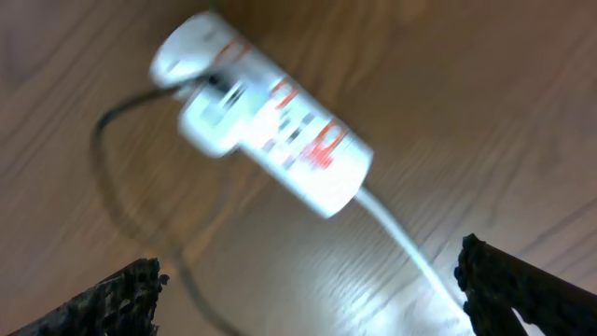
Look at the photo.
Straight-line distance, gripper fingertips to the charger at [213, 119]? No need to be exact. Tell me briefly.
Approximately 16 centimeters.

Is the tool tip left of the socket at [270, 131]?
no

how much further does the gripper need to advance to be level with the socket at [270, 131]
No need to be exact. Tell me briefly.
Approximately 17 centimeters.

